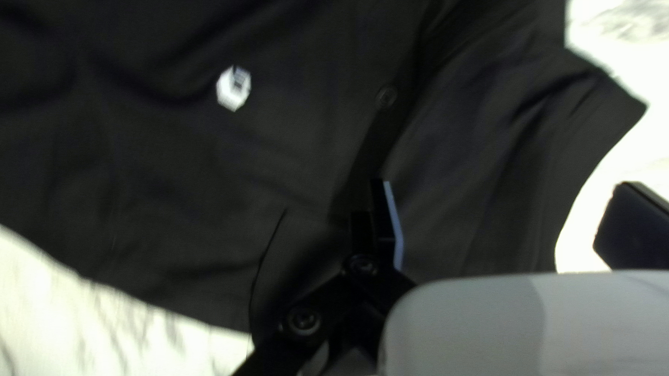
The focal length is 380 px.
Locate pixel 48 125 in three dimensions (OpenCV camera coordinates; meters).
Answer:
(-0.196, -0.049, 0.256)

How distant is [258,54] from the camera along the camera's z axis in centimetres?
23.3

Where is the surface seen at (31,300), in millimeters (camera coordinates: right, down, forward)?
(-250, 85, 308)

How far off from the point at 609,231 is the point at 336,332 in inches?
4.52

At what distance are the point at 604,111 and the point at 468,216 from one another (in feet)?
0.340

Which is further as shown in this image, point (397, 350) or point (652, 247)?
point (652, 247)

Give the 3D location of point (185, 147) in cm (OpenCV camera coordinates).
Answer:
(-10.2, -3.4, 25.6)

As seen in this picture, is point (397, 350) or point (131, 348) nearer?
point (397, 350)

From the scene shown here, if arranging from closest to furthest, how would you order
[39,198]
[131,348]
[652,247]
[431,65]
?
[652,247] → [431,65] → [39,198] → [131,348]

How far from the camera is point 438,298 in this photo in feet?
0.241

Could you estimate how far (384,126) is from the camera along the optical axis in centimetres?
24.1

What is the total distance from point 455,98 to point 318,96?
3.37 inches

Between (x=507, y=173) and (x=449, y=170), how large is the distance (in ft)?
0.127

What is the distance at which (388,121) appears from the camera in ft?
0.786

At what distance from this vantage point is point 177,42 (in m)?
0.234

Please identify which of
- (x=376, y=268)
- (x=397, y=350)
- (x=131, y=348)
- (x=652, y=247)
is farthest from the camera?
(x=131, y=348)

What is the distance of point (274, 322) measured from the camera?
28.4cm

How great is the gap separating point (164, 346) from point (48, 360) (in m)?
0.108

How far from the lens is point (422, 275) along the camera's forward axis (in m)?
0.272

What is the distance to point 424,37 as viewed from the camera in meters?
0.224

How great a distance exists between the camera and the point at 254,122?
0.247 m

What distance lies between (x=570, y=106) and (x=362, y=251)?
0.198m

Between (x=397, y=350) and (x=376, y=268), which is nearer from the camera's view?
(x=397, y=350)
